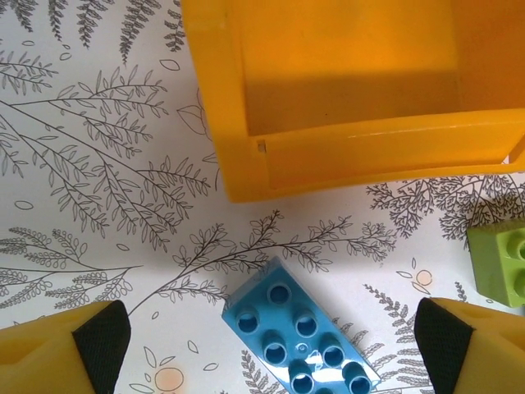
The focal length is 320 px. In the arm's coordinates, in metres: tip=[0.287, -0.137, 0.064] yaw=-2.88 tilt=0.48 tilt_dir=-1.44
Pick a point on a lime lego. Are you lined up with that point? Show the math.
Lime lego: at (501, 263)
Going straight down, the gripper lands at: (265, 287)
Gap right in the picture ≈ 0.098 m
Gap up in the picture ≈ 0.007 m
Picture right, in the arm's axes = (cos(yaw), sin(yaw)) = (cos(-2.88), sin(-2.88)) = (-0.966, -0.259)
Picture up, in the arm's axes = (-sin(yaw), cos(yaw)) = (0.259, -0.966)
Move = gap right × picture right + gap up × picture up = 0.098 × (-0.966, -0.259) + 0.007 × (0.259, -0.966) = (-0.093, -0.032) m
Target = tip + move = (0.287, -0.137) + (-0.093, -0.032) = (0.194, -0.169) m
Distance to move = √((-0.093)² + (-0.032)²) = 0.098 m
Lined up (within 0.02 m)? 0.098 ≥ 0.02, so no
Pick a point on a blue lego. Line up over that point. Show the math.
Blue lego: at (299, 336)
Going straight down, the gripper lands at: (265, 287)
Gap right in the picture ≈ 0.013 m
Gap up in the picture ≈ -0.020 m
Picture right, in the arm's axes = (cos(yaw), sin(yaw)) = (cos(-2.88), sin(-2.88)) = (-0.966, -0.259)
Picture up, in the arm's axes = (-sin(yaw), cos(yaw)) = (0.259, -0.966)
Move = gap right × picture right + gap up × picture up = 0.013 × (-0.966, -0.259) + (-0.020) × (0.259, -0.966) = (-0.018, 0.016) m
Target = tip + move = (0.287, -0.137) + (-0.018, 0.016) = (0.269, -0.121) m
Distance to move = √((-0.018)² + 0.016²) = 0.024 m
Lined up before moving (within 0.02 m)? 0.024 ≥ 0.02, so no
